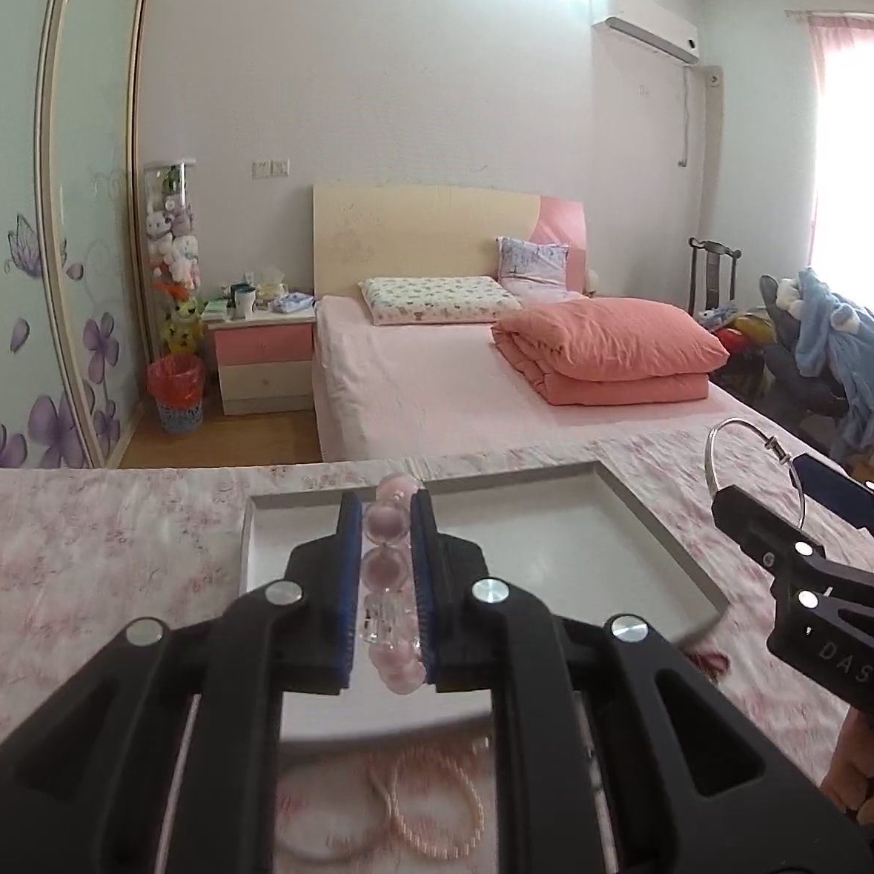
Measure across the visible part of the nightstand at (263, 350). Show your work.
Actual size ≈ 46.1 cm
Edge pixels: (261, 310), (268, 412)
Size in the image = √((268 − 261)² + (412 − 310)²) = 102 px
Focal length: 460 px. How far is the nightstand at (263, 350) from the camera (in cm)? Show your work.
Depth = focal length × actual size / size in the image = 460 × 46.1 / 102 = 207.9 cm
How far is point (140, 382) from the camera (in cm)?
200.3
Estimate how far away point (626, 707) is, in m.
0.046
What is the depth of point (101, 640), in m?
0.235
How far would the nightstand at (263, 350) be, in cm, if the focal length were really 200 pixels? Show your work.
Depth = focal length × actual size / size in the image = 200 × 46.1 / 102 = 90.4 cm
